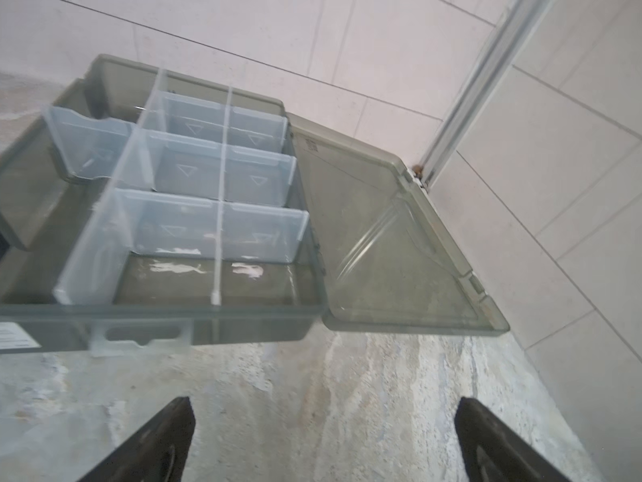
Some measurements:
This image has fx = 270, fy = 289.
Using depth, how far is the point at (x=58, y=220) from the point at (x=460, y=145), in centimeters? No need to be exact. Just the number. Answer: 50
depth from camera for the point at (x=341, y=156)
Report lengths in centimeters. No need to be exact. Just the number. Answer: 44
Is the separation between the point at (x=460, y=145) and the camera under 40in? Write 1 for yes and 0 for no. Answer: 1
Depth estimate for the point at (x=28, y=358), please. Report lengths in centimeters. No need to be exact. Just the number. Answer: 15
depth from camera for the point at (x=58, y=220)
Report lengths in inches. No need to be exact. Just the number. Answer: 8
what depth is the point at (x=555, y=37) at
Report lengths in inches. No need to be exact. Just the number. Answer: 13
